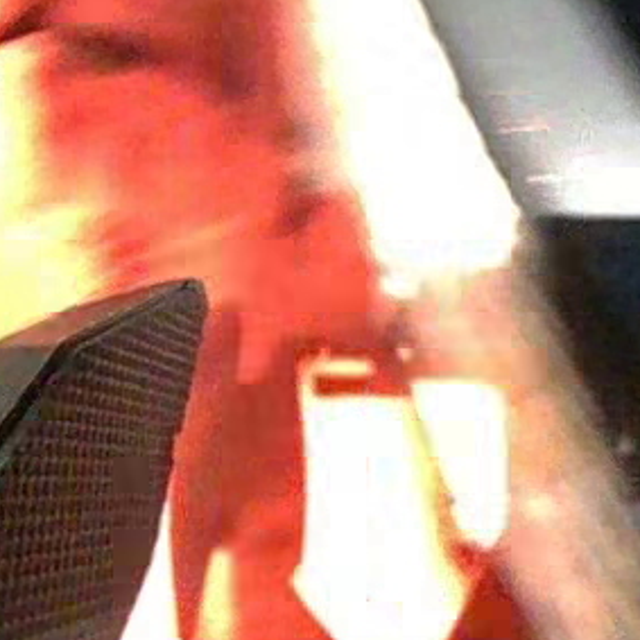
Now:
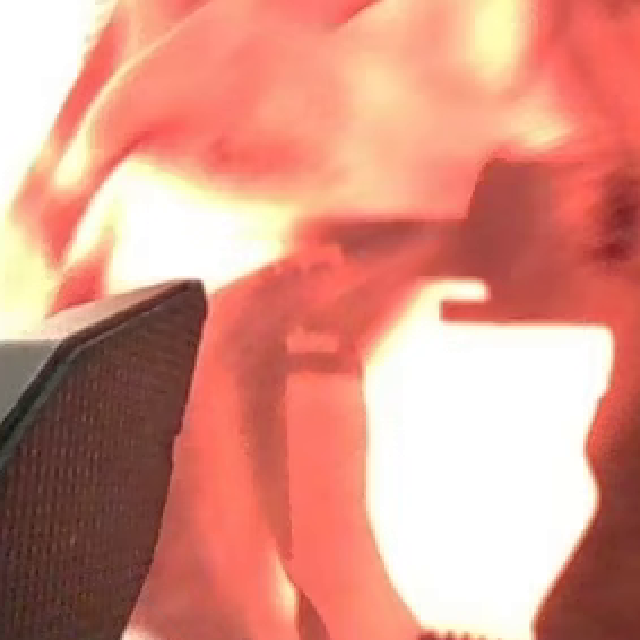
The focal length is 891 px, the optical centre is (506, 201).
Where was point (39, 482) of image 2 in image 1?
on the gripper
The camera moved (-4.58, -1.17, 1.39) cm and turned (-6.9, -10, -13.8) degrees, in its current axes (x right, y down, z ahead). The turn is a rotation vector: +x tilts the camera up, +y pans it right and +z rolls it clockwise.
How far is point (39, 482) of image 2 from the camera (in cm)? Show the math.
In image 1: it moves with the camera, so can't triangulate
Estimated depth ≈ 7.5 cm
